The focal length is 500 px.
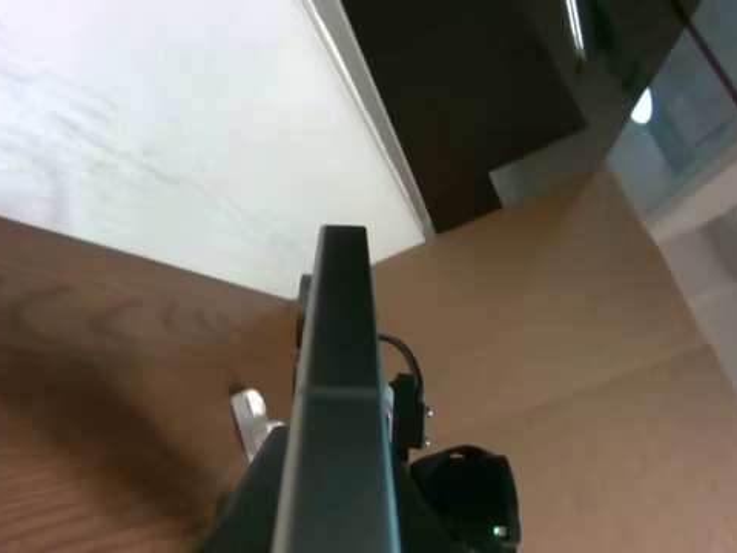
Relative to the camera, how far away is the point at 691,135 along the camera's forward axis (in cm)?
302.0

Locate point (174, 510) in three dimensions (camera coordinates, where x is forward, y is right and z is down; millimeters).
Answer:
(537, -216, 261)

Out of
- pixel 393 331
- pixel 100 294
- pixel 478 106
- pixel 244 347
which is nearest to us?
pixel 100 294

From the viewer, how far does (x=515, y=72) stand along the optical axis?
678 mm

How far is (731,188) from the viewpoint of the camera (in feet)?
9.183

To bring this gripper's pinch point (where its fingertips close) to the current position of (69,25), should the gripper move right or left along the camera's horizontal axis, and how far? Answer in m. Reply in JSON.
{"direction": "left", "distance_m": 0.184}

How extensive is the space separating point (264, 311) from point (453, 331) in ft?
1.359

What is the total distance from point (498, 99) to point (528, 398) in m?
0.618

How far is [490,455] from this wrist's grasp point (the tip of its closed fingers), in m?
0.281

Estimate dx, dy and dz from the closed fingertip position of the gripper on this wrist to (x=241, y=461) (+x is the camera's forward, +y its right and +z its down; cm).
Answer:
(61.9, -17.7, 23.6)

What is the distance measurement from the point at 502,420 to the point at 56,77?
0.982 meters

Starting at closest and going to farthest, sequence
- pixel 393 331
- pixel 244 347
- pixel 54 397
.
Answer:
pixel 54 397 < pixel 244 347 < pixel 393 331

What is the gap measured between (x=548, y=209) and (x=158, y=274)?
0.818 m

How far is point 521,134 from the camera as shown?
84.8cm

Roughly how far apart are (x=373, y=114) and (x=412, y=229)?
0.487 meters

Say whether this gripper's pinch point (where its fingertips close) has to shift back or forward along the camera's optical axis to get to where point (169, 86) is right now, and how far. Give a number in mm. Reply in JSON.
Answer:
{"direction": "forward", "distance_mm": 298}

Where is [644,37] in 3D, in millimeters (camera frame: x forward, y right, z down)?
(725, 385, -335)

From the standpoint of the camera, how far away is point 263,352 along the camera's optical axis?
945mm

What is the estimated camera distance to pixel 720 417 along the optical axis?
0.963 metres

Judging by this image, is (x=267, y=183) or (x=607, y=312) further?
(x=607, y=312)

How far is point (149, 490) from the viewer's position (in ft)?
1.679

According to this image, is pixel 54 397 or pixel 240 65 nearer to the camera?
pixel 240 65

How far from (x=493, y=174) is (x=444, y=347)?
390 millimetres

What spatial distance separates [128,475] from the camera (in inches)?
19.36

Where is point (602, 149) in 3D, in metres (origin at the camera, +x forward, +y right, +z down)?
(1.097, 0.496, -0.270)

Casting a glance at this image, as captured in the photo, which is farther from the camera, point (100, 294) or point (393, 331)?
point (393, 331)

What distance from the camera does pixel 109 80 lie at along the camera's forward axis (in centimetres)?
36.1
